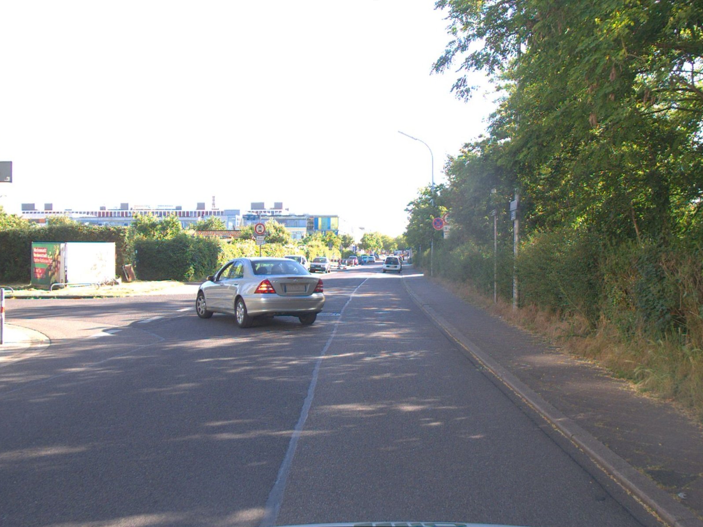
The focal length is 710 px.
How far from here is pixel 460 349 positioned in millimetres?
11131

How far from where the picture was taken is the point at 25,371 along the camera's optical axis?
9303mm

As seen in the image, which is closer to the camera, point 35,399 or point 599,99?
point 599,99

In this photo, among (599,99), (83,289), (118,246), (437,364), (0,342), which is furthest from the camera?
(118,246)

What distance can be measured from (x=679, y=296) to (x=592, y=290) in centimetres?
316

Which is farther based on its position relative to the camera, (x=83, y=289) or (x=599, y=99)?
(x=83, y=289)

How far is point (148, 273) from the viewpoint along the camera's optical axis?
37194mm

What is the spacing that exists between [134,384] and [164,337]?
14.7 ft

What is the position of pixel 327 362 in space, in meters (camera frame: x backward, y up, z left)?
(-9.62, -1.27, 0.33)

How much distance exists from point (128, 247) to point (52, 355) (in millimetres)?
25166

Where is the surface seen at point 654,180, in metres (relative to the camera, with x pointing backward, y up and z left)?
(-11.01, 1.24, -4.76)

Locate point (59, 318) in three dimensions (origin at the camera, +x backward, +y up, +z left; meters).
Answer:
(-16.92, -1.24, 6.86)

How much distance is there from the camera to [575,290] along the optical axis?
1211cm

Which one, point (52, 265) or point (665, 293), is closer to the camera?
point (665, 293)

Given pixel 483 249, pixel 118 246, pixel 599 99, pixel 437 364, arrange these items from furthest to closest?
pixel 118 246, pixel 483 249, pixel 437 364, pixel 599 99

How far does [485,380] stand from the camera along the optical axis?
8.40m

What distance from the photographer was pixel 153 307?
65.3 feet

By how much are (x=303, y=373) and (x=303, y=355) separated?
5.06 feet

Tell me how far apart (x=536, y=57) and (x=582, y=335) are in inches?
210

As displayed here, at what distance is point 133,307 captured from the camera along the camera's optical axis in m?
19.9

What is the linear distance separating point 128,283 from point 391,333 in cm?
2007

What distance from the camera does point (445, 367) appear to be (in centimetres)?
939

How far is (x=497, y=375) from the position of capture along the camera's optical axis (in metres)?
8.89
